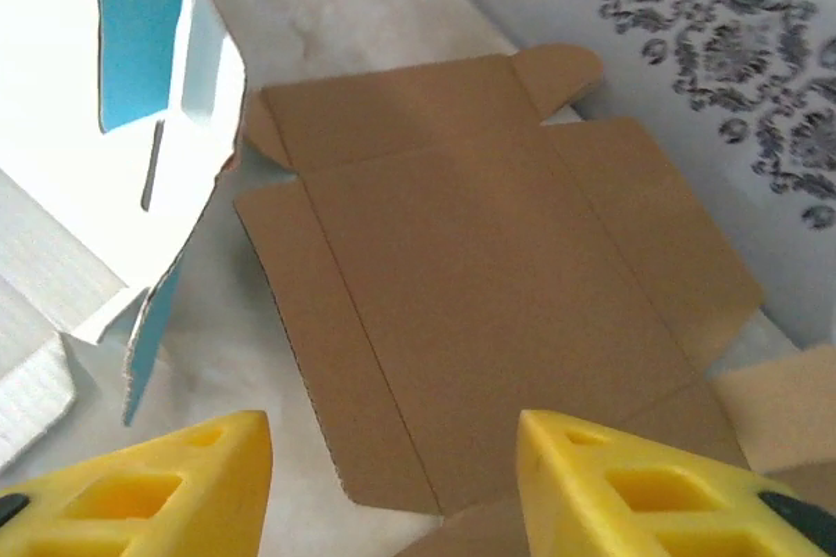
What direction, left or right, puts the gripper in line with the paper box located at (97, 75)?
Left
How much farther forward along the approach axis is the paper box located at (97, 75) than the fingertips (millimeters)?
Roughly 58 mm
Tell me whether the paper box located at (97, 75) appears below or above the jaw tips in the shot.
Above
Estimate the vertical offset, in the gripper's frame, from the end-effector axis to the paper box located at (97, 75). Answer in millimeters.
Up: 51 mm
